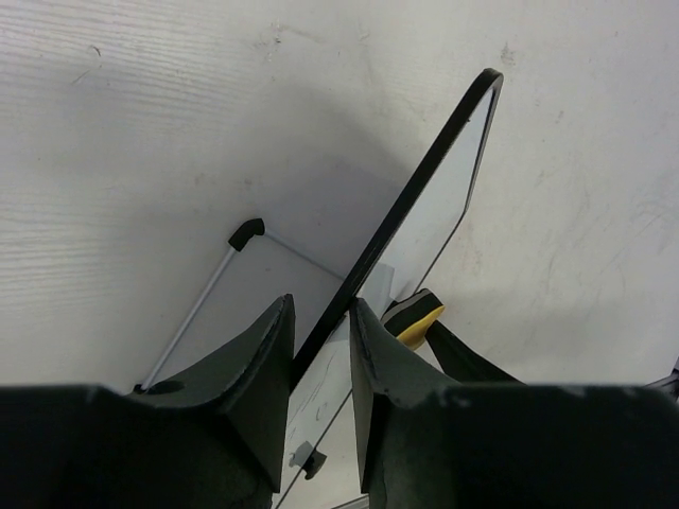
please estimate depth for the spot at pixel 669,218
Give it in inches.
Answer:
about 22.0 in
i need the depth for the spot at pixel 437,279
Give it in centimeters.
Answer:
about 37.8 cm
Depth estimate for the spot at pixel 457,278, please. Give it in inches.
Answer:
about 15.4 in
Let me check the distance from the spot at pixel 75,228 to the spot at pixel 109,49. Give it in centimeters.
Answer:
about 9.4 cm
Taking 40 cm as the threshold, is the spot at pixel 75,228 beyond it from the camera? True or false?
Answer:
false
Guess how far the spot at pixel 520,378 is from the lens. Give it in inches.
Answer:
about 20.2 in
